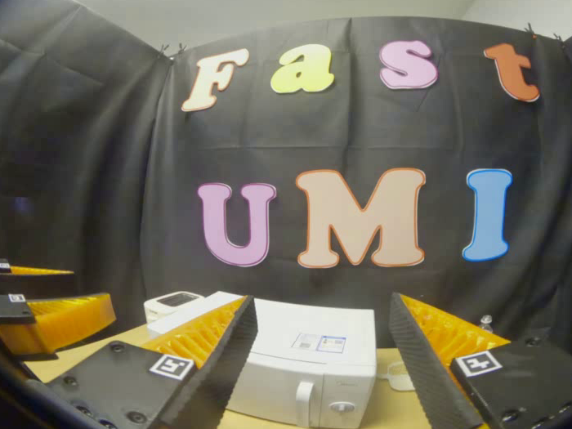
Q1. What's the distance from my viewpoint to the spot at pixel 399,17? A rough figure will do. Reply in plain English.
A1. Relative to the camera, the spot at pixel 399,17 sits at a depth of 65 cm.

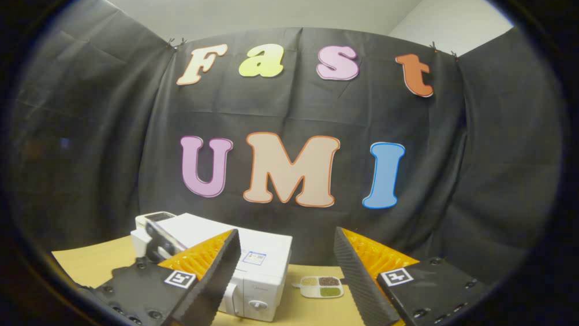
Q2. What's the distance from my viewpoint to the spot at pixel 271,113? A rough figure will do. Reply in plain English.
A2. Relative to the camera, the spot at pixel 271,113 sits at a depth of 75 cm.

